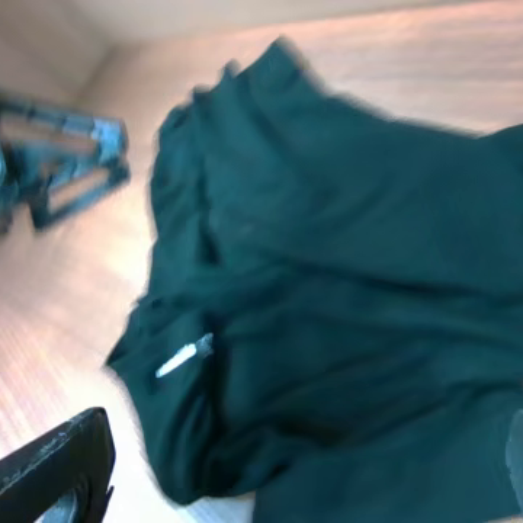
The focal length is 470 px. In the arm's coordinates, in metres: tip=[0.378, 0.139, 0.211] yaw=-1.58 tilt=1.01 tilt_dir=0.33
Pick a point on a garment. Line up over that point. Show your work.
Garment: pixel (385, 276)
Going straight down, the gripper lands at: (503, 489)
Error right in the image ≈ -0.053 m
Error up in the image ≈ 0.138 m
Image right, in the arm's axes = (cos(yaw), sin(yaw)) = (cos(-1.58), sin(-1.58)) = (-0.009, -1.000)
Image up, in the arm's axes = (-sin(yaw), cos(yaw)) = (1.000, -0.009)
Move = error right × image right + error up × image up = -0.053 × (-0.009, -1.000) + 0.138 × (1.000, -0.009) = (0.138, 0.052) m
New position = tip + move = (0.378, 0.139) + (0.138, 0.052) = (0.516, 0.191) m
Length of the move = √(0.138² + 0.052²) = 0.147 m
Lined up before the move (within 0.02 m)? 0.147 ≥ 0.02, so no
